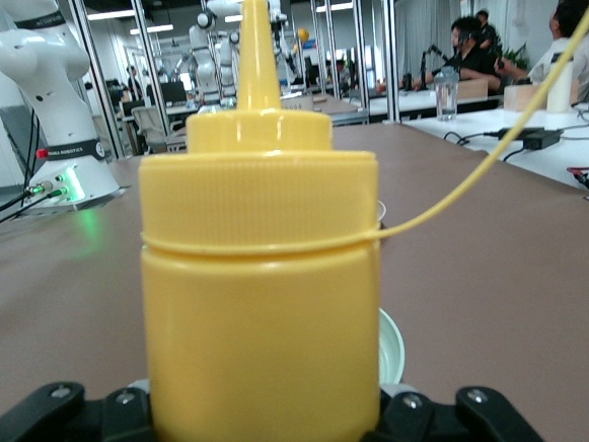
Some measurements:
How much distance separates the camera from the spot at pixel column 424, row 195? Roughly is fine.
Looks like 702 millimetres.
Depth of the spot at pixel column 55, row 306 from the viewer? Roughly is fine.
The camera is 493 millimetres from the spot at pixel column 55, row 306.
camera to the spot at pixel column 254, row 274 distance pls
Roughly is fine.
Around 79 millimetres.
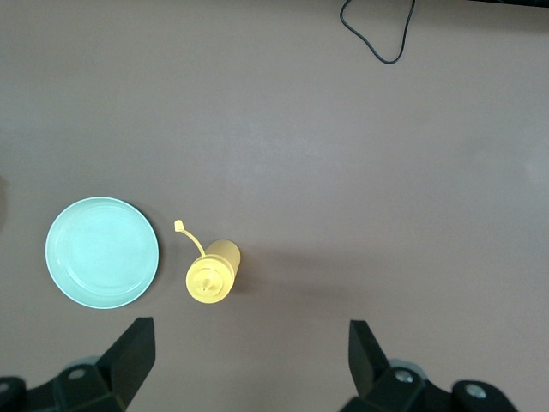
How much distance separates the camera from the spot at pixel column 119, row 275? Roughly is fine.
Looks like 597 millimetres.
Depth of the spot at pixel column 18, row 172 from the viewer? Roughly is fine.
The camera is 594 millimetres from the spot at pixel column 18, row 172.
camera to the spot at pixel column 508, row 35 distance pls
Roughly is fine.
Around 589 millimetres.
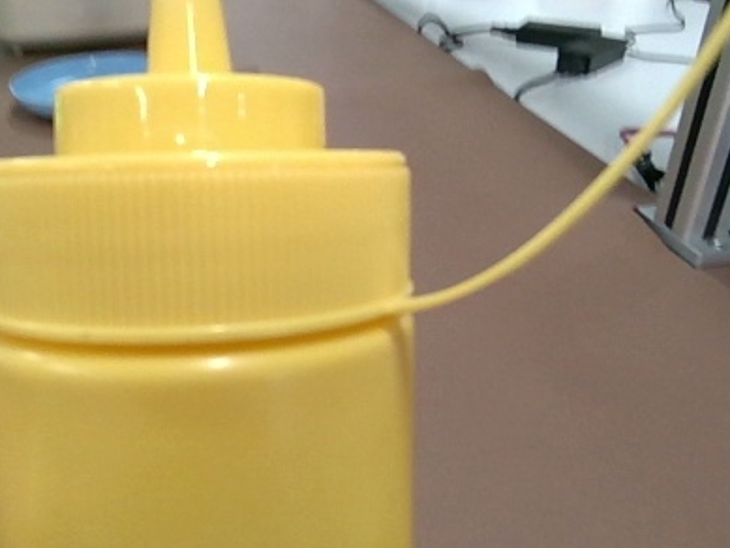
How much distance separates the camera from the spot at pixel column 47, row 372? Roughly is fine.
Looks like 76 millimetres.
Depth of the spot at pixel column 331, row 231 from the viewer? Roughly is fine.
The camera is 82 millimetres from the spot at pixel column 331, row 231.
camera to the spot at pixel column 259, row 32 distance pls
Roughly is fine.
Around 1100 millimetres.
